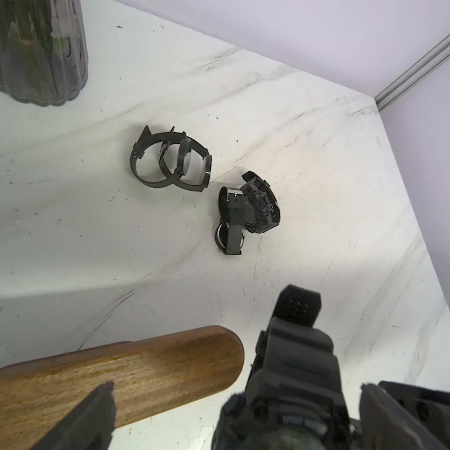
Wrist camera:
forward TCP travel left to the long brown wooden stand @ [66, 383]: 5.6 centimeters.
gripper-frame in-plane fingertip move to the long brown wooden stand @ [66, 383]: Left 11.0 centimeters and down 6.5 centimeters.
